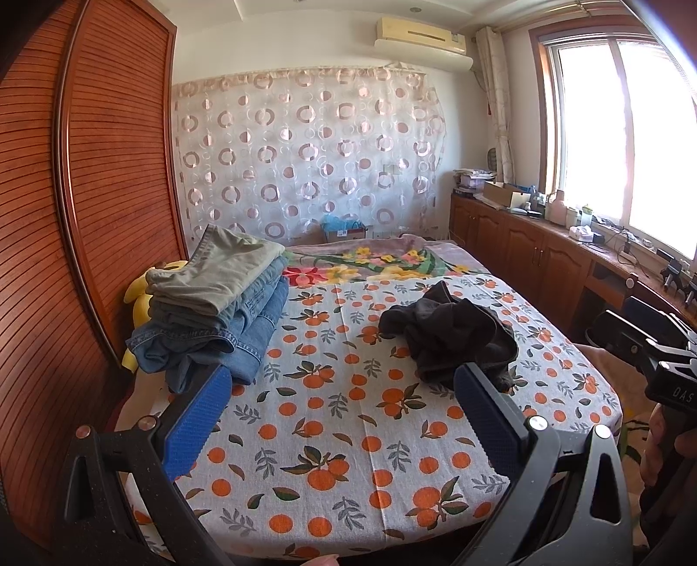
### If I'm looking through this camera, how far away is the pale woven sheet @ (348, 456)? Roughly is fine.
About 0.2m

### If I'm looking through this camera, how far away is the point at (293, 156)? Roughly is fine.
About 1.8m

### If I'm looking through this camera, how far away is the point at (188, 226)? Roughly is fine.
About 1.9m

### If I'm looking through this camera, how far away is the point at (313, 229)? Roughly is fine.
About 2.1m

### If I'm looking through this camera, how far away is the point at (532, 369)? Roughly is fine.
About 0.3m

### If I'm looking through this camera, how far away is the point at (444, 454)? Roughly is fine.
About 0.2m

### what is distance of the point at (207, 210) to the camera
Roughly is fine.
About 1.9m

